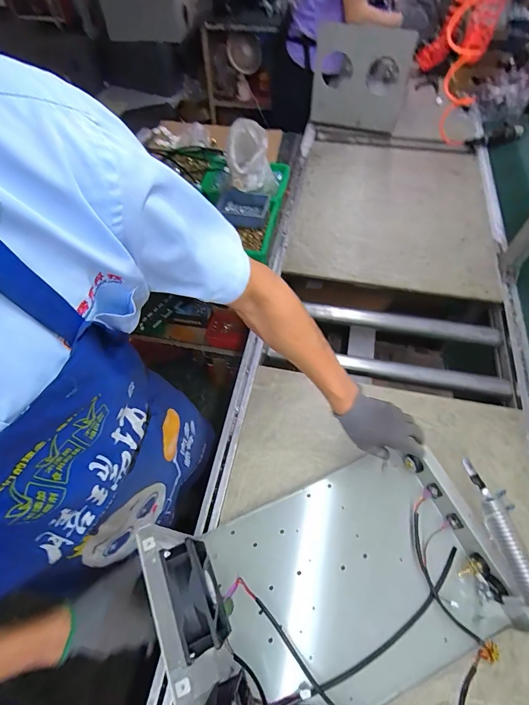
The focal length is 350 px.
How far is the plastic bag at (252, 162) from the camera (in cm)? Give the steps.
Endpoints: (240, 118), (257, 194)
Physical size ≈ 22.4 cm
Apparent size = √((257 − 240)² + (194 − 118)²) = 78 px
Distance = focal length × physical size ÷ apparent size = 350 × 22.4 ÷ 78 = 100.5 cm
